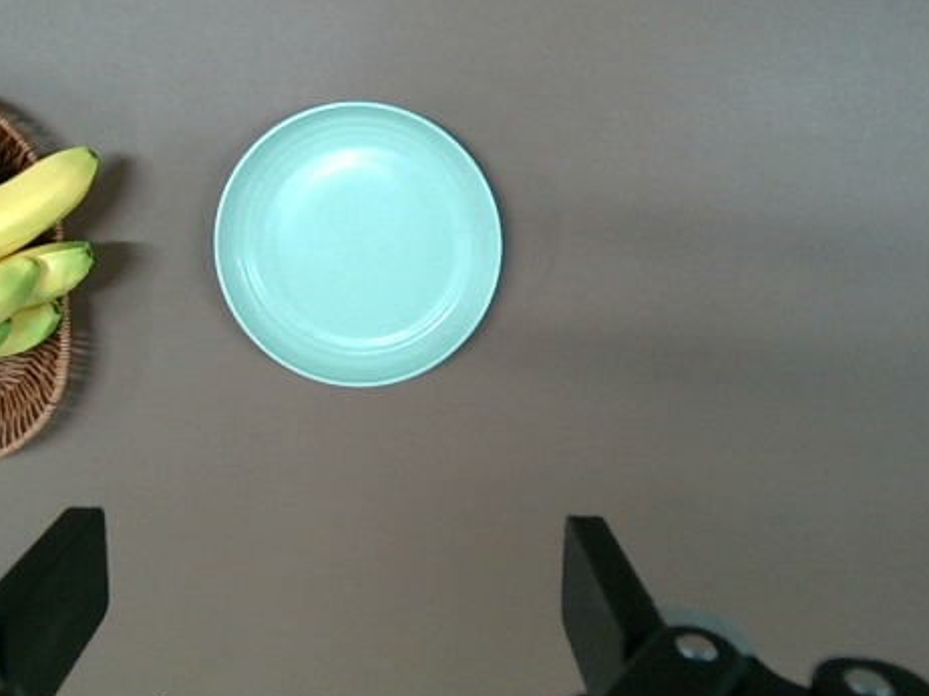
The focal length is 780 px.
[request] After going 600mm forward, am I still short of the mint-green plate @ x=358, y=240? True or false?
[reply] False.
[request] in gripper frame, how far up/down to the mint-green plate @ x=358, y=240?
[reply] Up: 44mm.
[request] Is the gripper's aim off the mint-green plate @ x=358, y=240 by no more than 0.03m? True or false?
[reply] False.
